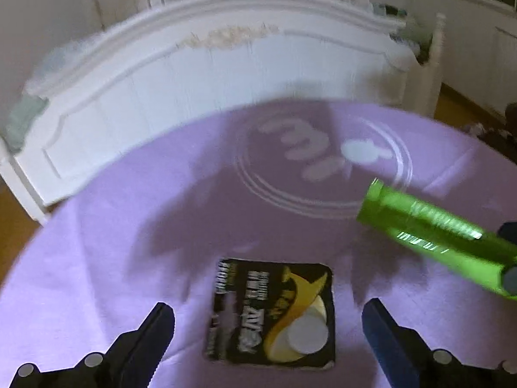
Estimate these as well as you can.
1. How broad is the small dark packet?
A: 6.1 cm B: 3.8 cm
A: 6.1 cm
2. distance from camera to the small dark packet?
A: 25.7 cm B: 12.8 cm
B: 12.8 cm
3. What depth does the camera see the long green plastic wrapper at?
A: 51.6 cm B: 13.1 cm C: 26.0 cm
B: 13.1 cm
